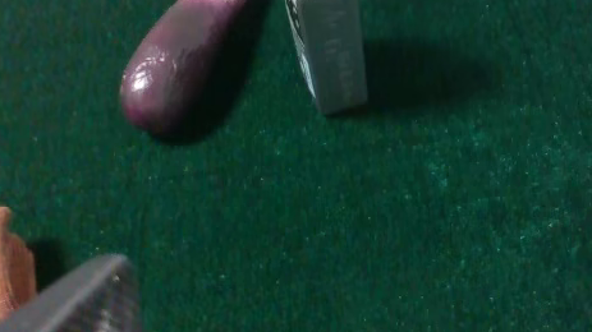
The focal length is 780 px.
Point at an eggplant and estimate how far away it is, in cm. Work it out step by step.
Pixel: (188, 46)
Edge pixels: (160, 18), (221, 55)
Span in pixels = sqrt((221 - 160)**2 + (55 - 18)**2) = 71 px
Actual span ~ 4.4 cm
Distance from the camera = focal length * actual span / span in pixels = 780 * 4.4 / 71 = 48.3 cm
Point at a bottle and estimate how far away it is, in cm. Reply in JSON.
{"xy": [321, 21], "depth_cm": 43.0}
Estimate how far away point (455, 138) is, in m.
0.479
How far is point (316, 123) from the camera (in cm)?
48.9
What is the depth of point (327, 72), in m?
0.464
